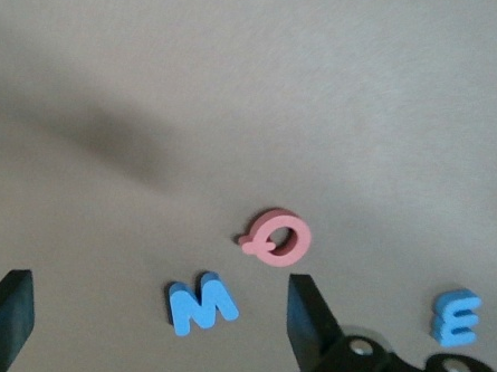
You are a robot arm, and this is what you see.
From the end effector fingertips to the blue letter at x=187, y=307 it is 9.1 centimeters.
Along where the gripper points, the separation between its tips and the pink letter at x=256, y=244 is 7.3 centimeters.
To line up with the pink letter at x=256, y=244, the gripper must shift right.
